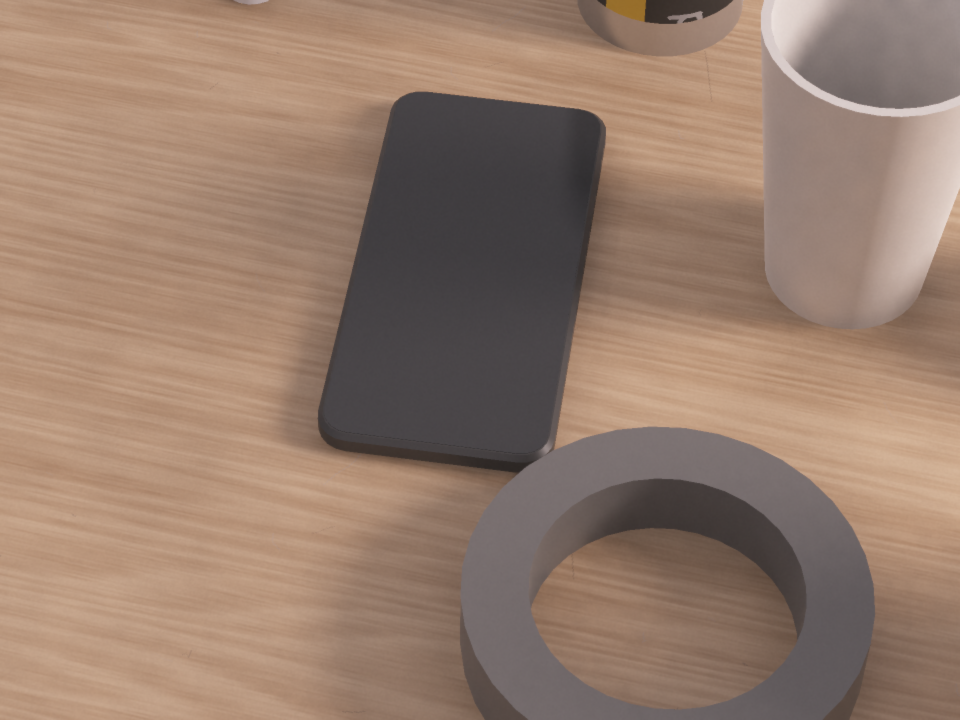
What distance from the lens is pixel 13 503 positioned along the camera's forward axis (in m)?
0.766

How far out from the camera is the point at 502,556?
2.381 ft

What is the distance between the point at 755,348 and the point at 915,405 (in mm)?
52

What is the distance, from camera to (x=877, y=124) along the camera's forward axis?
0.726 metres

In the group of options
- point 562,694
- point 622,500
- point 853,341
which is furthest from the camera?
point 853,341

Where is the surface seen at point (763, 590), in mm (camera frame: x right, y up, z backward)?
(81, -65, -748)

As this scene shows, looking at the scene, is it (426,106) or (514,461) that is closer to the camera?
(514,461)

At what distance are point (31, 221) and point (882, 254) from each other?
268 millimetres

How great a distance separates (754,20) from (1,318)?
27.6 centimetres

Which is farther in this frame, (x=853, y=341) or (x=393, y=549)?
(x=853, y=341)

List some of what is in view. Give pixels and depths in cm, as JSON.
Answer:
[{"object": "phone", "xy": [465, 283], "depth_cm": 81.0}]

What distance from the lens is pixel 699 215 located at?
2.754 feet

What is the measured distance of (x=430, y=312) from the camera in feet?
2.631

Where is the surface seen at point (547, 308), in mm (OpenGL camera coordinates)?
(21, 16, -803)

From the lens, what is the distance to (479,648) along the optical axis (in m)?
0.707

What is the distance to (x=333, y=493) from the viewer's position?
769 mm

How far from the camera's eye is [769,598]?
74.7cm

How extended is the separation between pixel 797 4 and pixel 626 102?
0.114 metres
